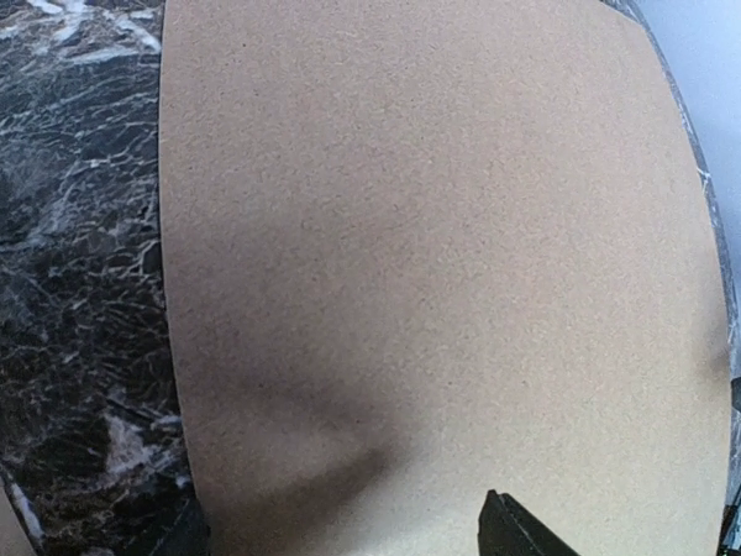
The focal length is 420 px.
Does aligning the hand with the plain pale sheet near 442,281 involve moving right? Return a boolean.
true
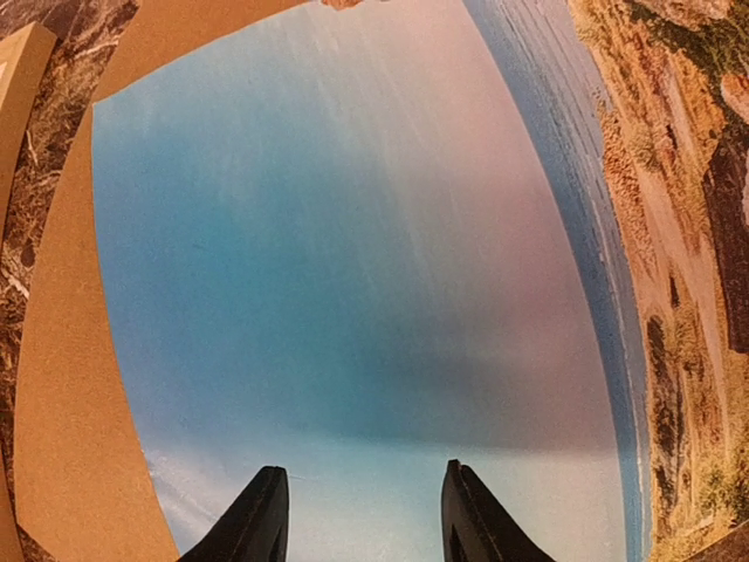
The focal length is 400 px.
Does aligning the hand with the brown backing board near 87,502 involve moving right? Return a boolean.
false
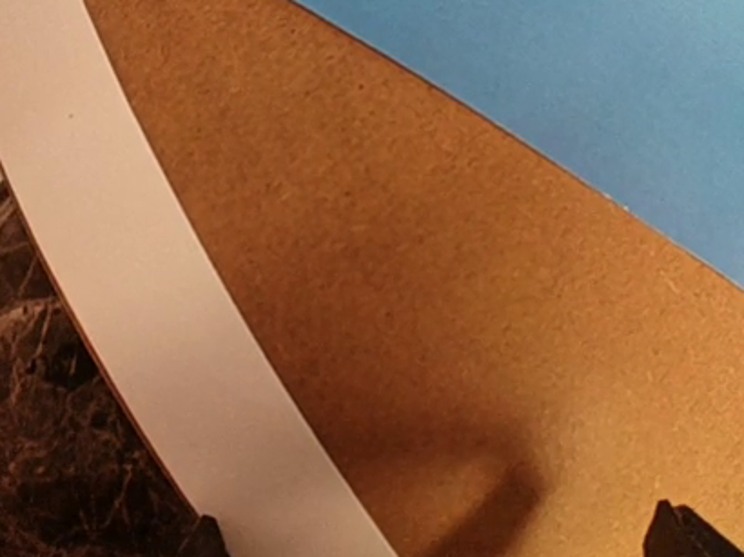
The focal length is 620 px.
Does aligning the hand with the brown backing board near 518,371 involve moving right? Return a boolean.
true
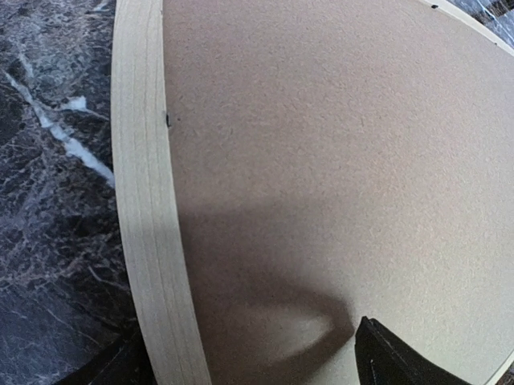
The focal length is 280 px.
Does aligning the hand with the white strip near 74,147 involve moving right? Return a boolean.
false
